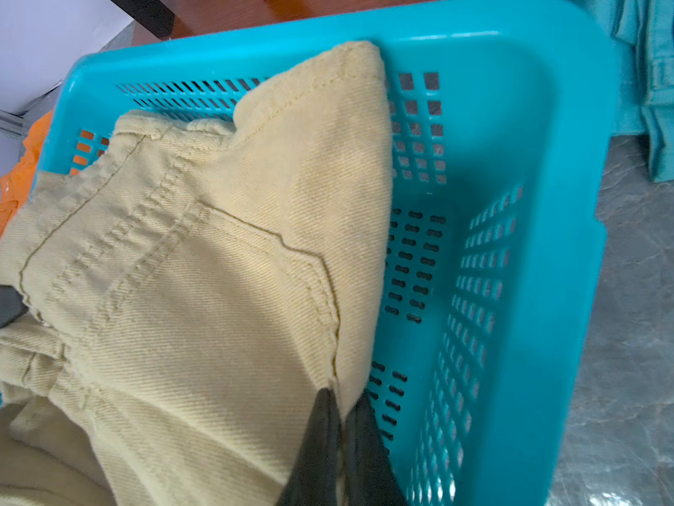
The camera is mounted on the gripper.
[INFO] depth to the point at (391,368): 17.6 centimeters
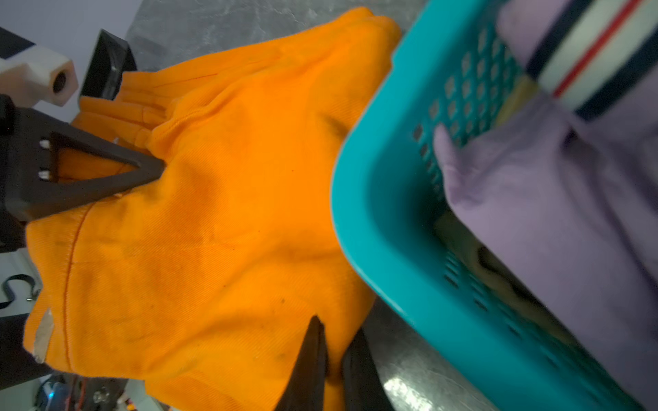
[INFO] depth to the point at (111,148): 16.4 centimeters
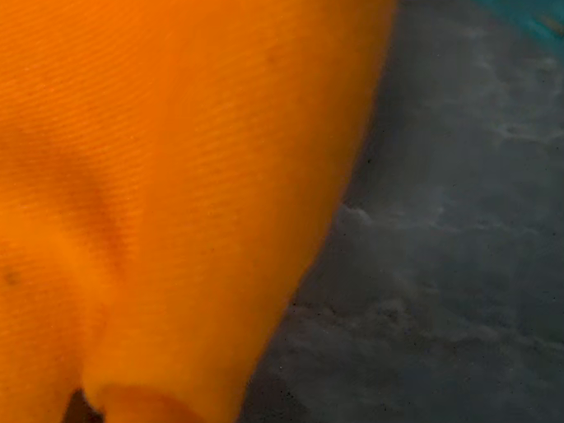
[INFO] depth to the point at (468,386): 11.5 centimeters
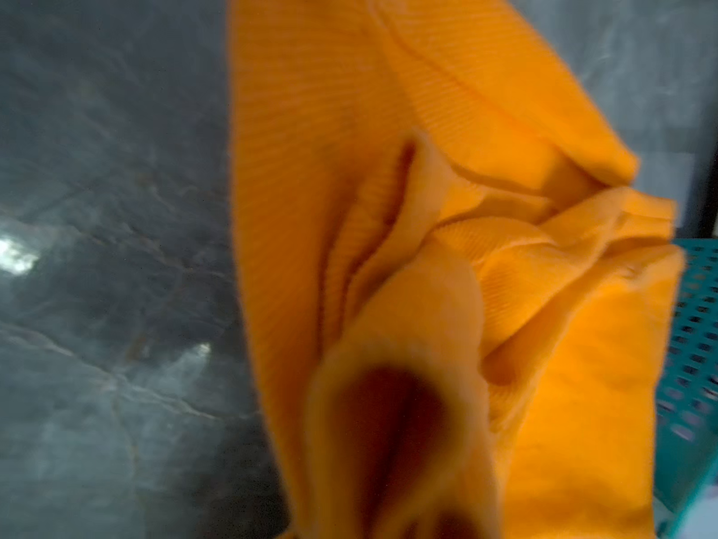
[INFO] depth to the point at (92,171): 8.1 centimeters
